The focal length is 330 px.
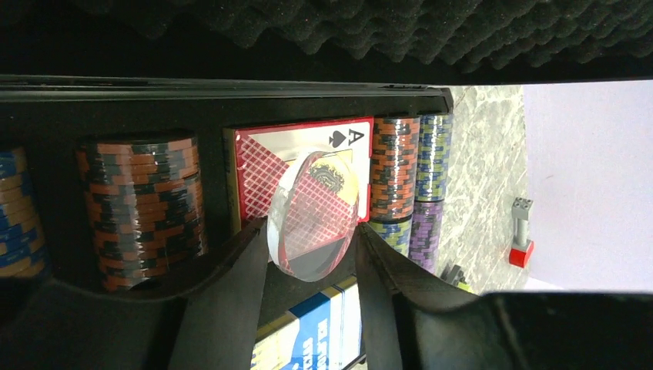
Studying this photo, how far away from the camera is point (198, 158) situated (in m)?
0.124

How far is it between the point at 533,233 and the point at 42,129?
3.284 feet

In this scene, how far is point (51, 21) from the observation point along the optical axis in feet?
0.288

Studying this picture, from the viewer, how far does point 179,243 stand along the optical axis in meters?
0.118

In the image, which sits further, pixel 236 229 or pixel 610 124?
pixel 610 124

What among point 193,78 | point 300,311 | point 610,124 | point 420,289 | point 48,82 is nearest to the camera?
point 420,289

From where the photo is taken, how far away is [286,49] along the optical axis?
0.141 m

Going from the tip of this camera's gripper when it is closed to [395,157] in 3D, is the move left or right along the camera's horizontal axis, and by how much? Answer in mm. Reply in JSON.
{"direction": "right", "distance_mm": 51}

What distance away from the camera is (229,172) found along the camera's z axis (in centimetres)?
14.1

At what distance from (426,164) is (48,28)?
0.223m

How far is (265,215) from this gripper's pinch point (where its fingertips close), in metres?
0.022

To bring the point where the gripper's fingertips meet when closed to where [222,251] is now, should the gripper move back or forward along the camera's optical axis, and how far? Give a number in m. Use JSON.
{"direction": "back", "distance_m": 0.047}

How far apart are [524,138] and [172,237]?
2.250 feet

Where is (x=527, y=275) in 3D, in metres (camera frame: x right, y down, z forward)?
(0.601, 0.263, 0.980)

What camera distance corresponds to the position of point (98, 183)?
0.104m

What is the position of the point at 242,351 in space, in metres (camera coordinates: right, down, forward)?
(-0.026, 0.052, 0.105)

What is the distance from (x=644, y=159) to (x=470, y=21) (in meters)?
0.616

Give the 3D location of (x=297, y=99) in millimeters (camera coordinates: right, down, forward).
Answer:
(-14, -43, 163)

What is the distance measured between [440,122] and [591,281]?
0.934m

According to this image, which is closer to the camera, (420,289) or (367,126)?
(420,289)

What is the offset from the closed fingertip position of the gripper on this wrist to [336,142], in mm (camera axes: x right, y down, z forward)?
(12, -41, 26)

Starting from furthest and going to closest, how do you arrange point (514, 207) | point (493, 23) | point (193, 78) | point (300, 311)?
point (514, 207), point (300, 311), point (493, 23), point (193, 78)

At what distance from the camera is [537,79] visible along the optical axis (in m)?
0.227

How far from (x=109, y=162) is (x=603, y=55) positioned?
0.850 feet

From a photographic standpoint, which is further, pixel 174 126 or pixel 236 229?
pixel 236 229

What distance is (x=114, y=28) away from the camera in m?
0.098

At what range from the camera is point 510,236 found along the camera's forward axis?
72.6cm
